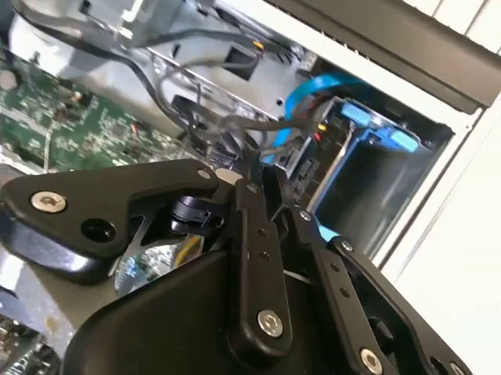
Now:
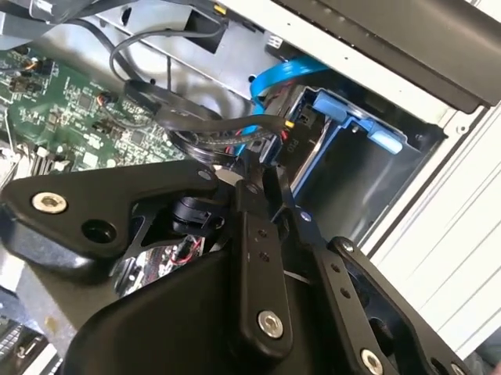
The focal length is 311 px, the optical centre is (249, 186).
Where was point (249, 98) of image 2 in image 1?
[277, 117]
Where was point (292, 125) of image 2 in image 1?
[324, 128]
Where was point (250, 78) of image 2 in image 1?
[278, 101]
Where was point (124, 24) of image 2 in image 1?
[174, 57]
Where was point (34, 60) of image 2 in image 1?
[77, 94]
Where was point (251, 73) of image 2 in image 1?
[279, 96]
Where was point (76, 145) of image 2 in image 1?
hidden
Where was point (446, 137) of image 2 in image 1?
[454, 134]
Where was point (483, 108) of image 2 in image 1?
[481, 109]
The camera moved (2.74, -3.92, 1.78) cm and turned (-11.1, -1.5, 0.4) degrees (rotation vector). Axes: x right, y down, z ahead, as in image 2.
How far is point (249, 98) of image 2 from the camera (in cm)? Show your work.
In image 1: (277, 117)
Lens distortion: small
Corrected for the turn = (277, 117) rotated by (11.1, 1.5, -0.4) degrees = (287, 50)
Shift in y = 50 - 98 = -48 px
Pixels from centre = 50 - 186 = -136 px
Depth = (focal length × move down - pixels from centre × move ahead) / shift = (311 × (-3.92) - (-136) × 1.78) / (-48) = (-1219.12 - (-242.08)) / (-48) = -977.04 / (-48) = 20.4 cm
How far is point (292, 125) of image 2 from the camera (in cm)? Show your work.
In image 1: (324, 128)
Lens distortion: small
Corrected for the turn = (324, 128) rotated by (11.1, 1.5, -0.4) degrees = (337, 61)
Shift in y = 61 - 125 = -64 px
Pixels from centre = 61 - 186 = -125 px
Depth = (focal length × move down - pixels from centre × move ahead) / shift = (311 × (-3.92) - (-125) × 1.78) / (-64) = (-1219.12 - (-222.5)) / (-64) = -996.62 / (-64) = 15.6 cm
